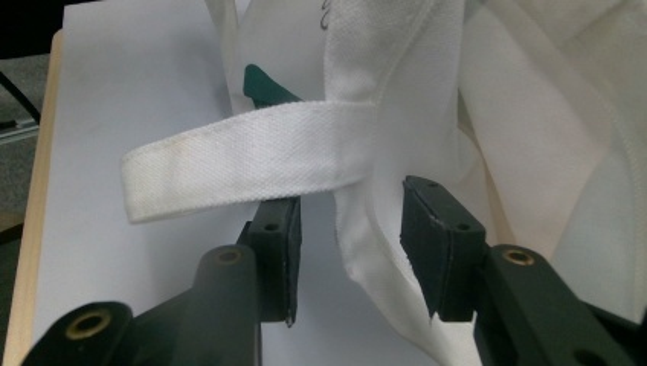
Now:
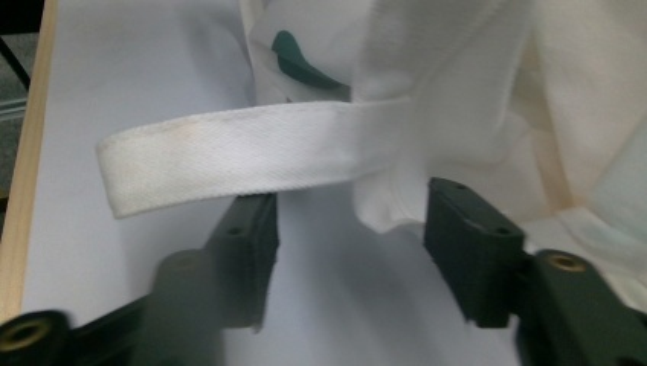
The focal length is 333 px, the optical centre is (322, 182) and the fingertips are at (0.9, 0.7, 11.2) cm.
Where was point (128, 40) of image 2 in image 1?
[123, 81]
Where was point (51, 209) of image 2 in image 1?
[56, 246]
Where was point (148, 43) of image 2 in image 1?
[141, 83]
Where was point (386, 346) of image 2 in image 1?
out of view
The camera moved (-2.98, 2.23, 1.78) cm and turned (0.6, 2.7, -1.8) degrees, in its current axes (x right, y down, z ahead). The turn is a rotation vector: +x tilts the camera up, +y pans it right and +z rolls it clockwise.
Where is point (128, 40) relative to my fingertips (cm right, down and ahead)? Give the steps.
Match in image 1: (123, 81)
Lens distortion: small
With the camera's turn undone = (123, 81) rotated by (-0.6, -2.7, 1.8) degrees = (105, 75)
Disparity in y = 75 - 40 = 35 px
Pixels from centre = 75 - 182 = -107 px
Depth = (focal length * move down - pixels from centre * move ahead) / disparity = (333 * 2.23 - (-107) * 1.78) / 35 = (742.59 - (-190.46)) / 35 = 933.05 / 35 = 26.7 cm
Right of the camera: about -15.7 cm
Down from the camera: about -11.5 cm
From the fingertips = (right, down, depth) - fingertips = (-15.7, -11.5, 26.7) - (0.9, 0.7, 11.2) = (-16.6, -12.2, 15.5) cm
Would closing now pinch that exact spot? no
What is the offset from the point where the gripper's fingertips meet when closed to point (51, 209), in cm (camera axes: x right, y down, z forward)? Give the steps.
Match in image 1: (56, 246)
Lens distortion: small
With the camera's turn undone = (56, 246) rotated by (-0.6, -2.7, 1.8) degrees = (27, 243)
Disparity in y = 243 - 209 = 34 px
Pixels from centre = 243 - 182 = 61 px
Depth = (focal length * move down - pixels from centre * move ahead) / disparity = (333 * 2.23 - 61 * 1.78) / 34 = (742.59 - 108.58) / 34 = 634.01 / 34 = 18.6 cm
Right of the camera: about -15.4 cm
Down from the camera: about 1.5 cm
From the fingertips = (right, down, depth) - fingertips = (-15.4, 1.5, 18.6) - (0.9, 0.7, 11.2) = (-16.3, 0.8, 7.4) cm
Would closing now pinch that exact spot? no
